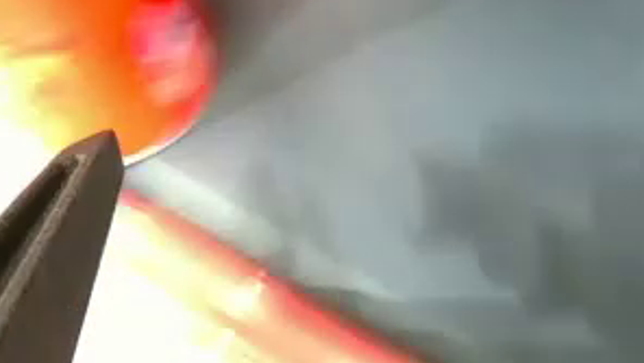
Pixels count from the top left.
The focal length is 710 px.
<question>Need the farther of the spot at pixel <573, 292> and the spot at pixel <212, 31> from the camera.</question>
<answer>the spot at pixel <212, 31></answer>
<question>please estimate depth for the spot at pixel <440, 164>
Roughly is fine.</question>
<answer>~21 centimeters</answer>
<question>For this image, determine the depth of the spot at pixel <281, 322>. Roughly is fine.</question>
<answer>~20 centimeters</answer>
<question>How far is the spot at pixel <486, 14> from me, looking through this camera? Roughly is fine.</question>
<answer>~23 centimeters</answer>
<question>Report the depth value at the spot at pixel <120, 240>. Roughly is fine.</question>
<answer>~21 centimeters</answer>
